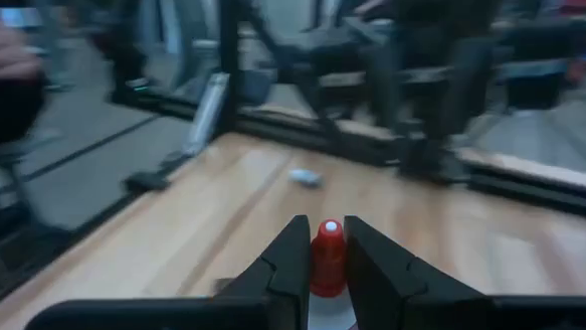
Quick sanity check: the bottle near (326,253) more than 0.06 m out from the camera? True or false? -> true
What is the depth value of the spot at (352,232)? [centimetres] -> 9.0 cm, roughly.
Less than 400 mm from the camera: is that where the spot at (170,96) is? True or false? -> false
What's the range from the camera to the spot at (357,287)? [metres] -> I'd say 0.086 m.
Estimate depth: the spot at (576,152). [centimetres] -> Estimated at 278.7 cm.
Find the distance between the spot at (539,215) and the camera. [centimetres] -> 47.7 cm.
